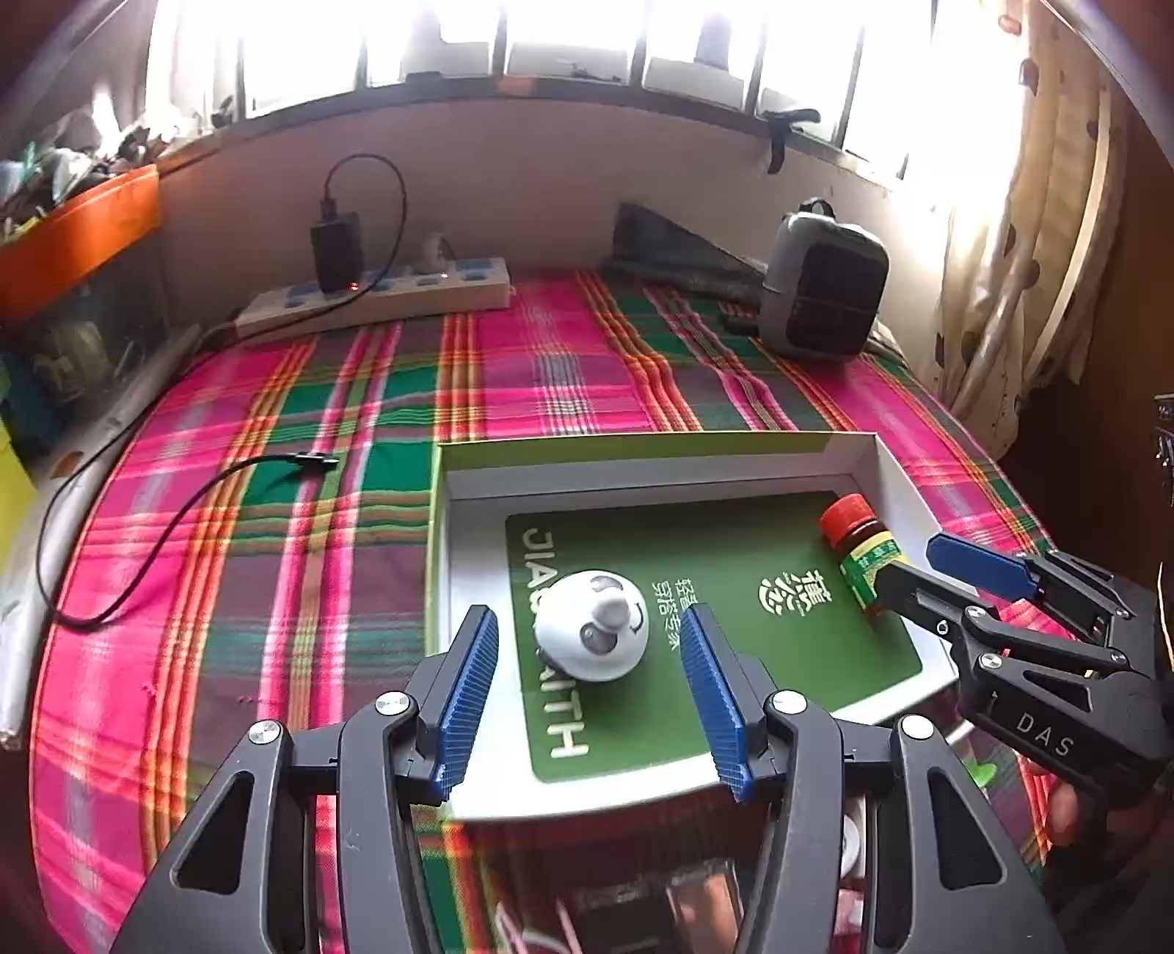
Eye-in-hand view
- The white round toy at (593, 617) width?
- ~1.6 inches
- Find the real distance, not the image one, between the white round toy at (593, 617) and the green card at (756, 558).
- ~3.7 inches
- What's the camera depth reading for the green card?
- ~8.0 inches
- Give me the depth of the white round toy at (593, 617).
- ~6.0 inches
